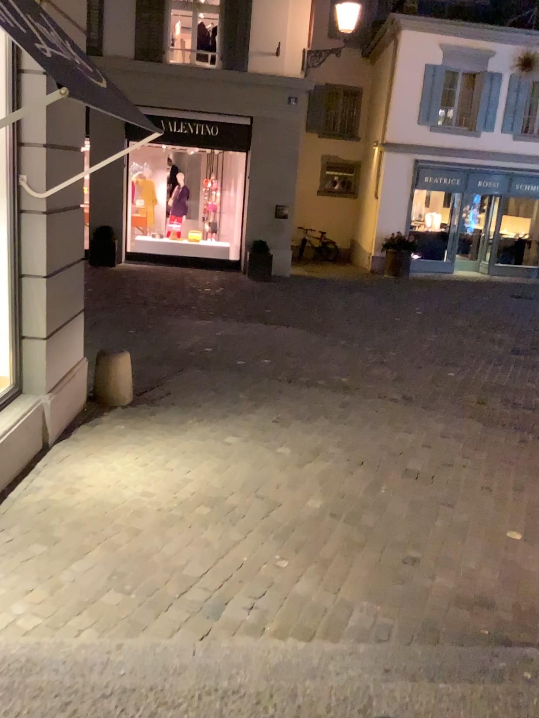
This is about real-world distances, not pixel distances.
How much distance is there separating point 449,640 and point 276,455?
222 centimetres

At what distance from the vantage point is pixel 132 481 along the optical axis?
13.9ft

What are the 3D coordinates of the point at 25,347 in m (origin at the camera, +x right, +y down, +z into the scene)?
(-1.56, -0.07, 4.47)

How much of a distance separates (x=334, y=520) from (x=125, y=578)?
131 centimetres

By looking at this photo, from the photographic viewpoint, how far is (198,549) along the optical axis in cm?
349

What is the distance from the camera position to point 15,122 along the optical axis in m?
4.21

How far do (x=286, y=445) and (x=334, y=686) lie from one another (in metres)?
2.93

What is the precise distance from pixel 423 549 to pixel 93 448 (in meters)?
2.28

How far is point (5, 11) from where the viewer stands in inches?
103

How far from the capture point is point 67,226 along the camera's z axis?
446 cm

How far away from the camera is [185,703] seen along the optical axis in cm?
191

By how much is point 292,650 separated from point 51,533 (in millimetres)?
1627

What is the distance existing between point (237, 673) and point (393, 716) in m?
0.50

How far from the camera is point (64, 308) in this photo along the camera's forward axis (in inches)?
186

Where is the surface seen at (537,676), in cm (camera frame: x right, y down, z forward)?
(83, 99, 215)

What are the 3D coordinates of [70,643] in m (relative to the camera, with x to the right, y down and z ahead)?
(-0.66, 0.94, 2.31)

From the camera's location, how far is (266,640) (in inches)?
101

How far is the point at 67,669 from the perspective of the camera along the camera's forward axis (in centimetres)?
200
